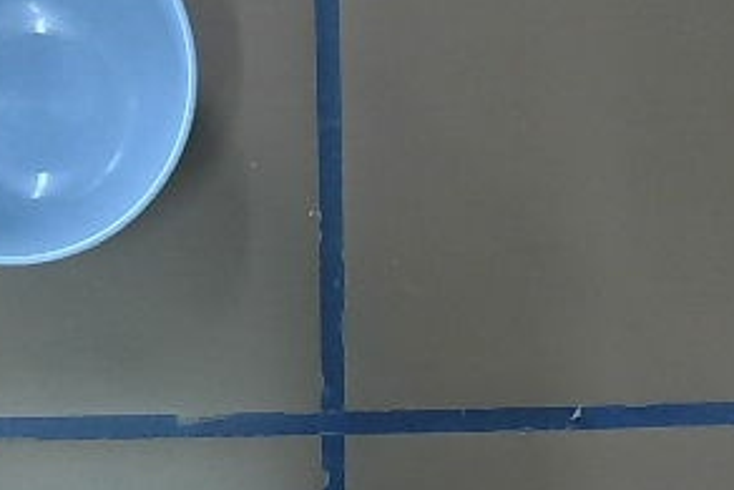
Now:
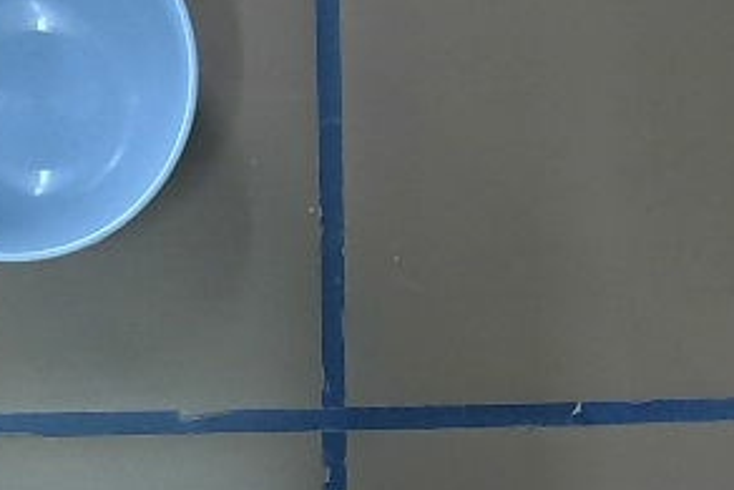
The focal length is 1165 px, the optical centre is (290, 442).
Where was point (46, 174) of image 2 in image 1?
[44, 177]
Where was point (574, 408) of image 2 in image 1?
[573, 412]
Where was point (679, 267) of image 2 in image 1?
[680, 271]
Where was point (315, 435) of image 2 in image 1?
[314, 439]
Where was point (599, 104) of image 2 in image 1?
[599, 107]
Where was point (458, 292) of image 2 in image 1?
[458, 296]
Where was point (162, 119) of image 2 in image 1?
[161, 122]
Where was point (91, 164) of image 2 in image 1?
[89, 167]
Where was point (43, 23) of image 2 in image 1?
[42, 26]
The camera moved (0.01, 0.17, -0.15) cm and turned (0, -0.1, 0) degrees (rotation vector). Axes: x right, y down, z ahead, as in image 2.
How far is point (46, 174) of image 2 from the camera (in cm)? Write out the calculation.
Match in image 1: (44, 177)
Lens distortion: small
Corrected for the turn = (44, 177) rotated by (0, 0.1, 0) degrees = (46, 177)
Parallax in y = 177 − 174 = 3 px, too small to triangulate
Depth by eye ≈ 46.6 cm
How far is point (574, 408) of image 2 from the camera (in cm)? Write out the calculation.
Match in image 1: (573, 412)
Lens distortion: small
Corrected for the turn = (573, 412) rotated by (0, 0.1, 0) degrees = (575, 412)
Parallax in y = 412 − 408 = 4 px, too small to triangulate
Depth by eye ≈ 48.7 cm
